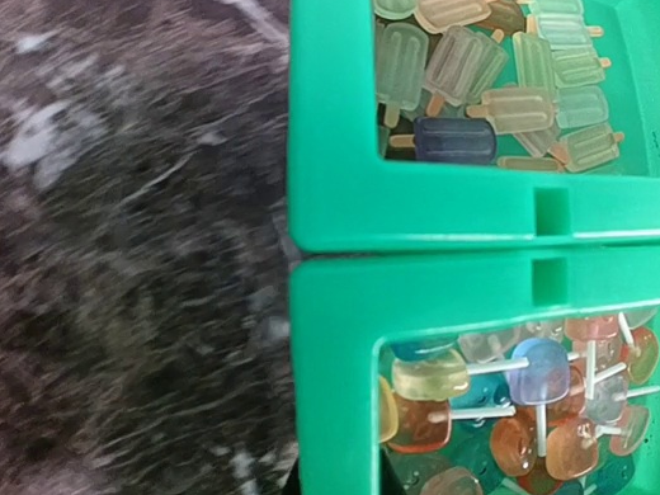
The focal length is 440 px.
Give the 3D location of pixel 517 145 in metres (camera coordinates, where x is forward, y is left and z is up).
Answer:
(0.135, -0.063, 0.034)

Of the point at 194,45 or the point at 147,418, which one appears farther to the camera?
the point at 194,45

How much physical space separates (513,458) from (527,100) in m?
0.126

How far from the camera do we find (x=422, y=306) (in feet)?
0.175

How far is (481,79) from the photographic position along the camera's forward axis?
13.1 cm

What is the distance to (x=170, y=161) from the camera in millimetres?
143

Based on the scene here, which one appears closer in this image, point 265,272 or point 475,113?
point 475,113

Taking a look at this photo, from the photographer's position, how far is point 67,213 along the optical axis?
0.381ft

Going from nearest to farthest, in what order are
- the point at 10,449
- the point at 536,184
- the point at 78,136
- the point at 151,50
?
the point at 536,184 < the point at 10,449 < the point at 78,136 < the point at 151,50

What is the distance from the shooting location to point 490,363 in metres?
0.130

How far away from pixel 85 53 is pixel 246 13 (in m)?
0.080

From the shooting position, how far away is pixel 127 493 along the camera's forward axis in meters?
0.114

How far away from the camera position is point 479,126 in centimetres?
12.7

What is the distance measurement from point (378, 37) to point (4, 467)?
0.557 ft

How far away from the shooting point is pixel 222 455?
0.141m

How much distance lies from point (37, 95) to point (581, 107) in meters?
0.191

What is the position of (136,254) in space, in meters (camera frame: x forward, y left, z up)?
(0.131, 0.062, -0.002)

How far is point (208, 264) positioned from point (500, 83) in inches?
4.70

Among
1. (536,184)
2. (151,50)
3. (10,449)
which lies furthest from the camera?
(151,50)

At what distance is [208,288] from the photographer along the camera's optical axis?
0.148 m

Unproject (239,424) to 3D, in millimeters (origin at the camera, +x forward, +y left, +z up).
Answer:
(148, 33, -64)

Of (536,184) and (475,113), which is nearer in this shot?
(536,184)

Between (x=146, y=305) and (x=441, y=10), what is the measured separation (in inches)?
5.38
